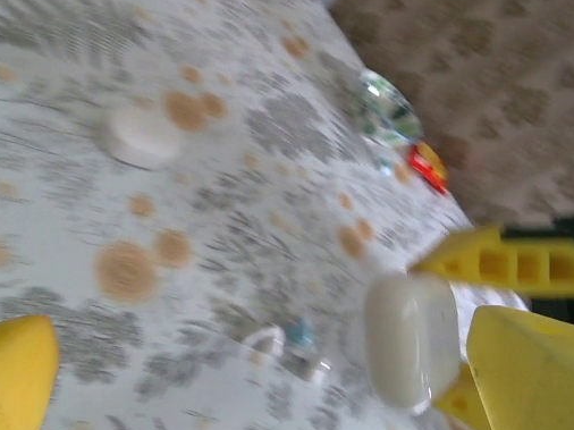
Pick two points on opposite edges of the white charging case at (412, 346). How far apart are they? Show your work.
True span ≈ 4.3 cm
Endpoints: (408, 275), (417, 413)
Span in the image = √((417 − 408)² + (413 − 275)²) = 138 px
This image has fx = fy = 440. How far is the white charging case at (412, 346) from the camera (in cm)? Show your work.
Depth = focal length × true span ÷ span in the image = 440 × 4.3 ÷ 138 = 13.7 cm
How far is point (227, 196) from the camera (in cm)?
38.7
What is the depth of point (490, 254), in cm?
17.1
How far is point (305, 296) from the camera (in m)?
0.38
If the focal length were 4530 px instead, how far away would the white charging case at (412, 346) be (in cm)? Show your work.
Depth = focal length × true span ÷ span in the image = 4530 × 4.3 ÷ 138 = 141.2 cm
